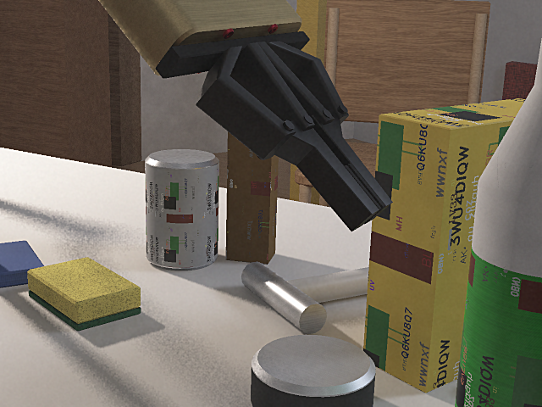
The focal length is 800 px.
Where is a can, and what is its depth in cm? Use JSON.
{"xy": [181, 209], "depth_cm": 77.5}
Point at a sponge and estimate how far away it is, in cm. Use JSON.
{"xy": [84, 292], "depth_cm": 66.9}
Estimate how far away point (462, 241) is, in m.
0.559
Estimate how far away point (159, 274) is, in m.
0.786
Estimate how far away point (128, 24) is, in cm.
31.3
